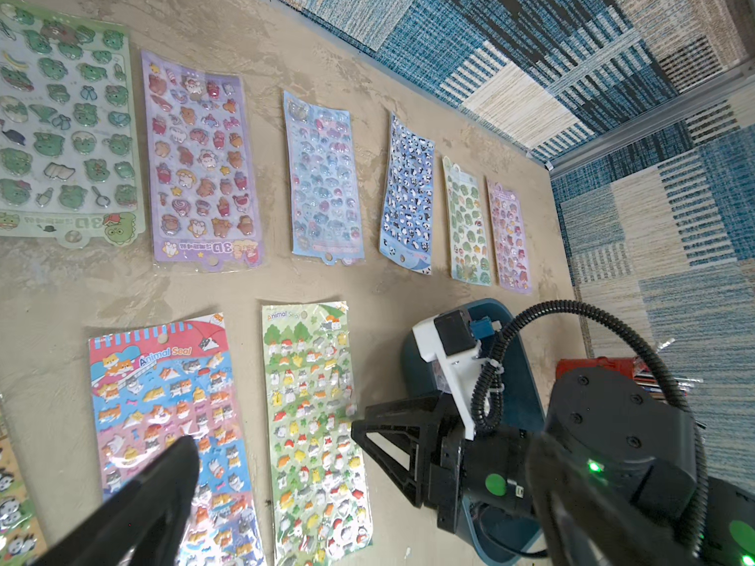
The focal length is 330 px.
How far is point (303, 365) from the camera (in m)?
0.335
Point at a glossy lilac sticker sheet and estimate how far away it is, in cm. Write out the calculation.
Position in the image: (327, 208)
Endpoints: (319, 106), (329, 263)
Size in the image = √((329 - 319)² + (263 - 106)²) = 157 px
Actual size ≈ 19.6 cm
Distance = focal length × actual size / size in the image = 330 × 19.6 / 157 = 41.2 cm
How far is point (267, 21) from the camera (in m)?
0.425
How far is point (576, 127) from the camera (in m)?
0.720
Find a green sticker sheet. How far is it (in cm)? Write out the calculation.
Position in the image: (61, 182)
Endpoints: (59, 13), (63, 244)
Size in the image = √((63 - 59)² + (244 - 13)²) = 231 px
Actual size ≈ 19.5 cm
Distance = focal length × actual size / size in the image = 330 × 19.5 / 231 = 27.9 cm
